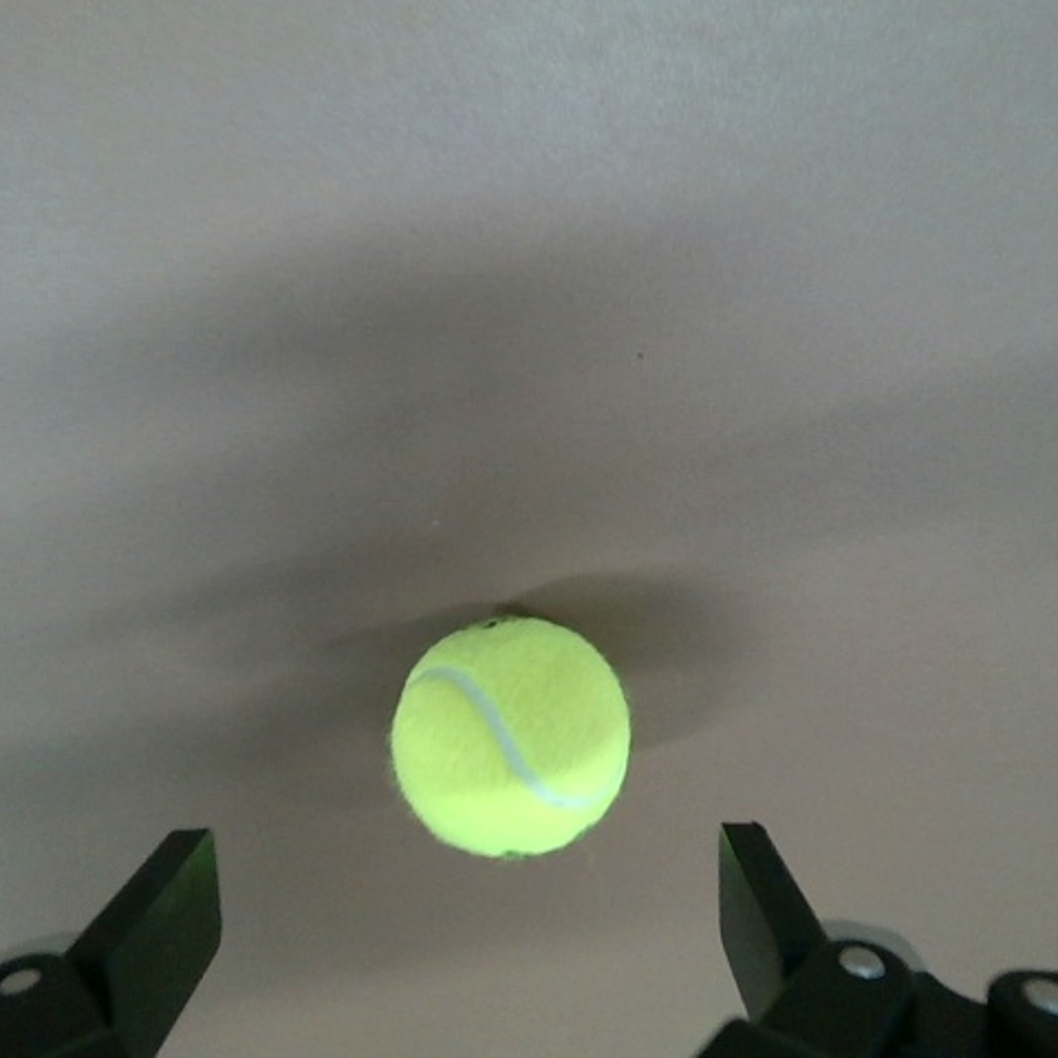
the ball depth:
0.221 m.
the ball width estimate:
0.066 m.
